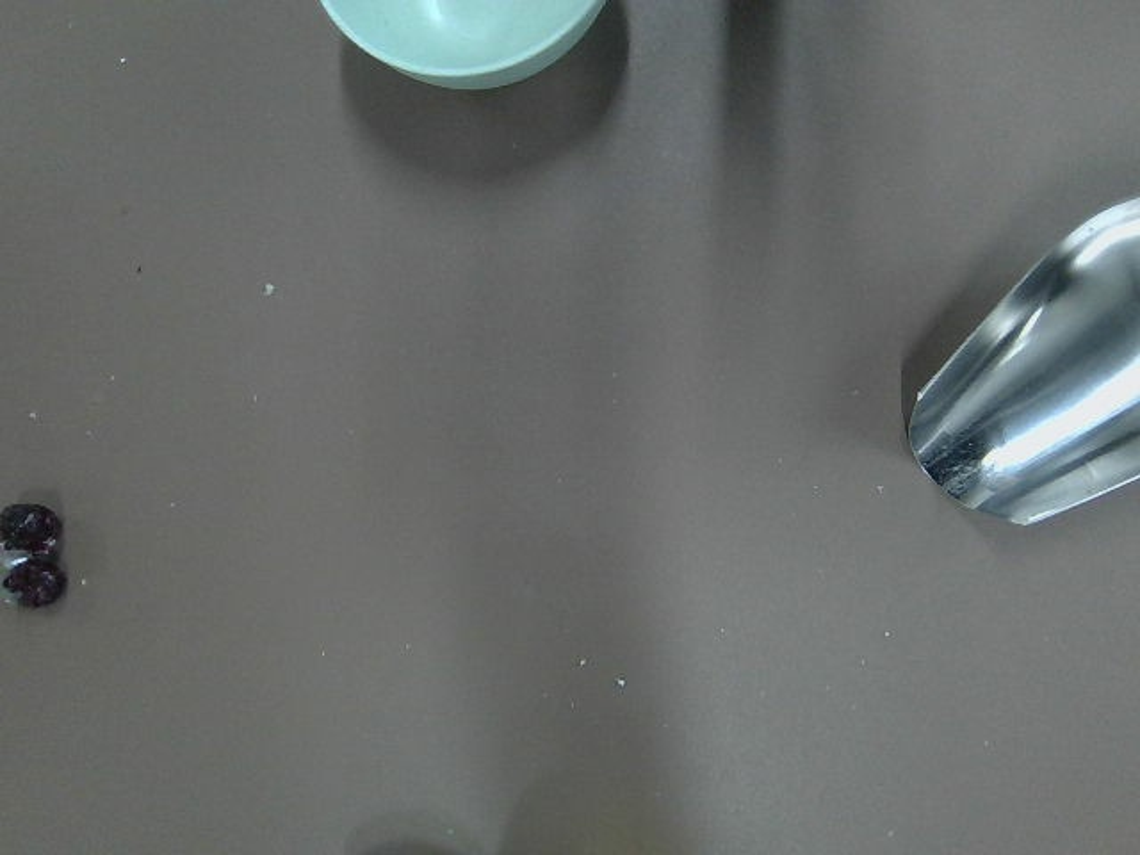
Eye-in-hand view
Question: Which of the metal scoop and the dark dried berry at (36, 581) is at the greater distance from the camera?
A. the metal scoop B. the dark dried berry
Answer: B. the dark dried berry

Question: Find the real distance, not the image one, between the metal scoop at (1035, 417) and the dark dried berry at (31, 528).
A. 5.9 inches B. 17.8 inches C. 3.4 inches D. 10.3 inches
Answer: B. 17.8 inches

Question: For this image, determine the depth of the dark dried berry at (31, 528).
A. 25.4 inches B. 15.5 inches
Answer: B. 15.5 inches

